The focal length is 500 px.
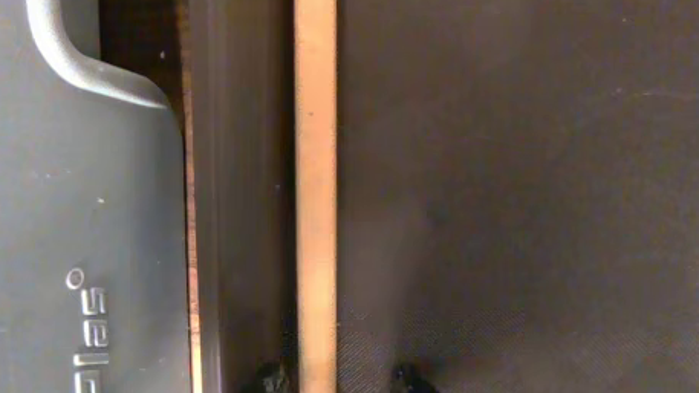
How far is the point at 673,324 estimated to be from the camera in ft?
0.276

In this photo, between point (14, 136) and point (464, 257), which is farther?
point (464, 257)

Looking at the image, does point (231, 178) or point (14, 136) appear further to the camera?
point (231, 178)

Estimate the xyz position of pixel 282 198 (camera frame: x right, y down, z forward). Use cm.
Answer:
(-1.3, 0.0, 9.7)

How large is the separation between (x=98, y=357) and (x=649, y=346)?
95 mm

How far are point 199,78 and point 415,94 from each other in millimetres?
40

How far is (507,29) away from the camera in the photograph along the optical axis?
0.087 m

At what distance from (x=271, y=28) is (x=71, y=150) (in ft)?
0.136

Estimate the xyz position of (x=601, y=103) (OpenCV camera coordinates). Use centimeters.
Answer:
(4.2, -1.5, 8.4)

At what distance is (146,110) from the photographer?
0.093 meters

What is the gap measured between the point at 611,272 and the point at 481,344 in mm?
26

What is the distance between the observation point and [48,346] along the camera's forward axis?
0.074 meters

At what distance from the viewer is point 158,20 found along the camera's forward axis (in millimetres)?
102

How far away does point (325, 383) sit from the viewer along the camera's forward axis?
0.326 feet

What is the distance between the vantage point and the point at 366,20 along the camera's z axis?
9.2 cm

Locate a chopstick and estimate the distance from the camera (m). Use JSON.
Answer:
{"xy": [317, 170], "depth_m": 0.096}

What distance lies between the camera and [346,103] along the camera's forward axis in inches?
3.69
